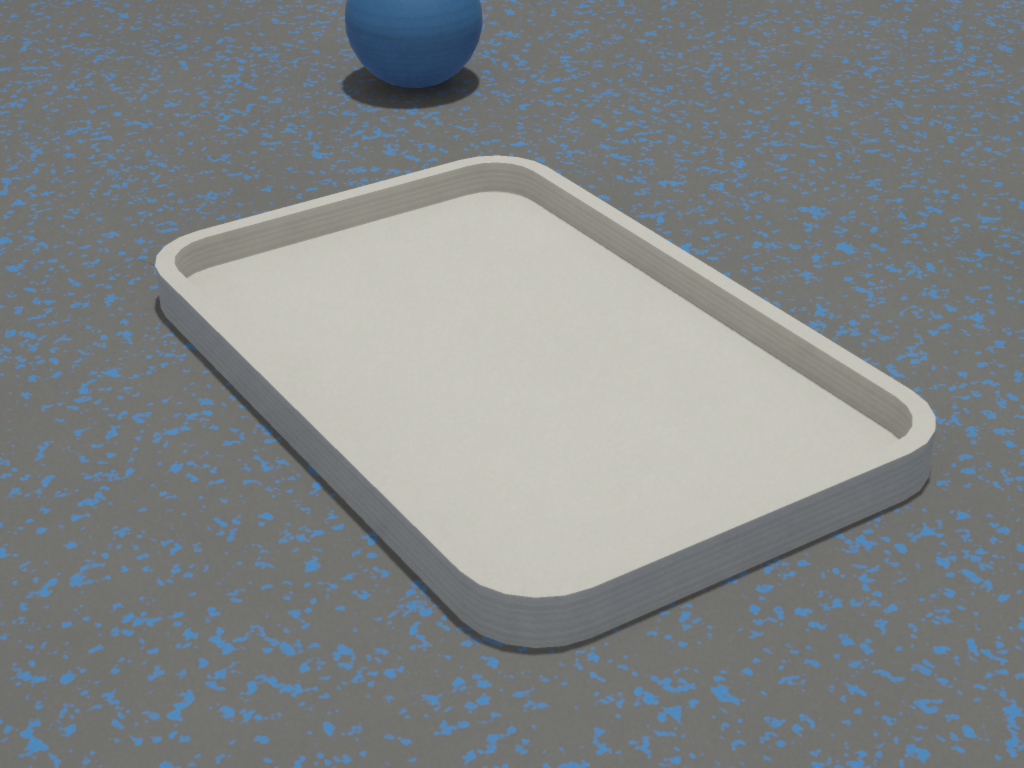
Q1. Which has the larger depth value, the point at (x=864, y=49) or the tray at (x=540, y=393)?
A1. The point at (x=864, y=49).

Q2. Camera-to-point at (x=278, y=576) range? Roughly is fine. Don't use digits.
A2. Three hundred twenty-three millimetres.

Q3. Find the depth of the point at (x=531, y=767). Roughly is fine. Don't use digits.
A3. Two hundred seventy-nine millimetres.

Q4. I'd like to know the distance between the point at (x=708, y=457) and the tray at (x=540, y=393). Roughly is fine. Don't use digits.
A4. Forty-three millimetres.

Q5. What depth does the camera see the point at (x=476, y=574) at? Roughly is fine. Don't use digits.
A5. Three hundred four millimetres.

